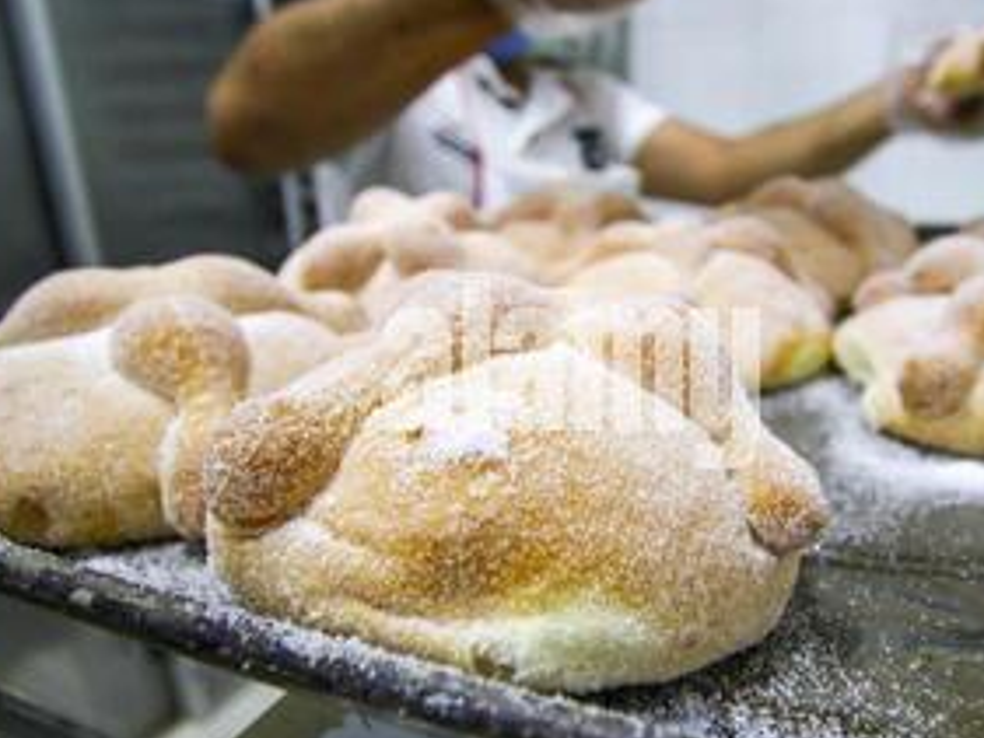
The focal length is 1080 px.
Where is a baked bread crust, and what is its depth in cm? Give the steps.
Pixel: (516, 491)
Edges: (208, 470), (824, 505)
Size in pixels = sqrt((824 - 208)^2 + (505 - 470)^2) = 617 px
Actual size ≈ 15.3 cm
Distance = focal length * actual size / size in pixels = 1080 * 15.3 / 617 = 26.8 cm
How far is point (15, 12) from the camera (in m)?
0.606
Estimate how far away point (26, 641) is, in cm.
64.8
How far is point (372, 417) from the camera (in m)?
0.276
